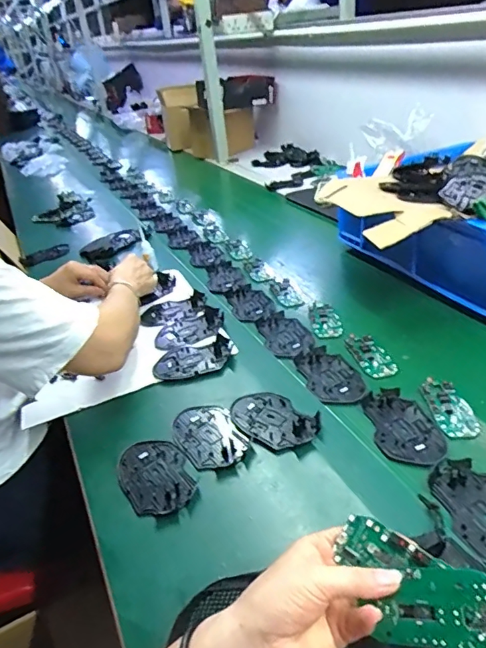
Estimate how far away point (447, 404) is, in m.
0.570
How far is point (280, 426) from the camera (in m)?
0.580
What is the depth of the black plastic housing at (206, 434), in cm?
57.8
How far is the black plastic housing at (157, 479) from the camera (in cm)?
53.6
